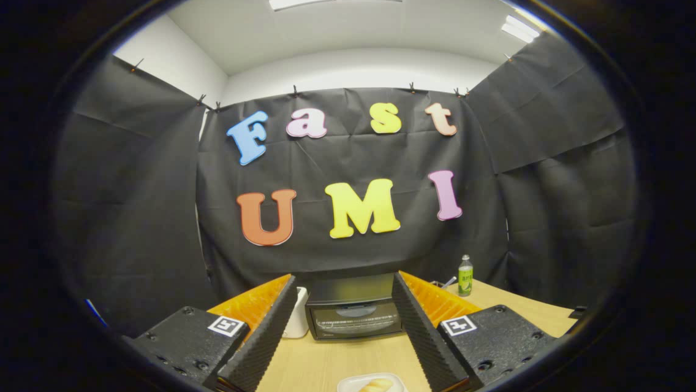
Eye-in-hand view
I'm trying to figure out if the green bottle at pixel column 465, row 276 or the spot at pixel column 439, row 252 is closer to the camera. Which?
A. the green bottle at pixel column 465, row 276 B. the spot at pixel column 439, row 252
A
